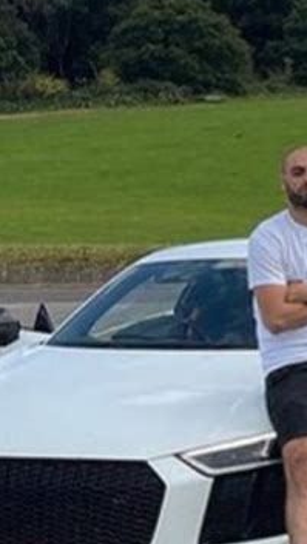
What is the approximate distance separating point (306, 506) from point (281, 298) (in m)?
0.73

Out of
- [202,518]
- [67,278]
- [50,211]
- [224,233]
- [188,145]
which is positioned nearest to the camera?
[202,518]

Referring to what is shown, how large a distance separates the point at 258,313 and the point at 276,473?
576 millimetres

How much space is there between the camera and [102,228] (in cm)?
2563

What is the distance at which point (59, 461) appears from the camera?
489 centimetres

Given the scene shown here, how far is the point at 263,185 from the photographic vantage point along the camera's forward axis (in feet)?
114

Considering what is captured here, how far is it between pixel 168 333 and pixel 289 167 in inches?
48.8

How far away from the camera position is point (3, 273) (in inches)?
751

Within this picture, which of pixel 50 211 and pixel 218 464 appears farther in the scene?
pixel 50 211

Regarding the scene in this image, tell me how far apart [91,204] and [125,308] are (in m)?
25.8

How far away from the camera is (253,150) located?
43.6m

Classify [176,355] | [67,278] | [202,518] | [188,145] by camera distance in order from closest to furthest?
1. [202,518]
2. [176,355]
3. [67,278]
4. [188,145]

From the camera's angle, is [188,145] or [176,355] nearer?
[176,355]

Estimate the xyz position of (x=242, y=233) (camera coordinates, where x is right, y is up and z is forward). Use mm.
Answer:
(1528, 659, 24307)

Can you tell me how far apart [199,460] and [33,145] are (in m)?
45.6

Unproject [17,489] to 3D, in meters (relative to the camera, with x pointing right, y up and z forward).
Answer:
(-0.46, -0.74, 4.93)

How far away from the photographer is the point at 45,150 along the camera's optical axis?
157 ft

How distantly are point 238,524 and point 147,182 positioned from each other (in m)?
32.1

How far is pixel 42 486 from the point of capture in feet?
16.1

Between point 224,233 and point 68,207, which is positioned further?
point 68,207

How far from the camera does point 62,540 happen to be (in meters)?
4.91

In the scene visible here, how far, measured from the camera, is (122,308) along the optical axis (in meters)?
6.47

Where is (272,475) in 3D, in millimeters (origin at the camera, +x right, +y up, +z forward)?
(414, -709, 4971)
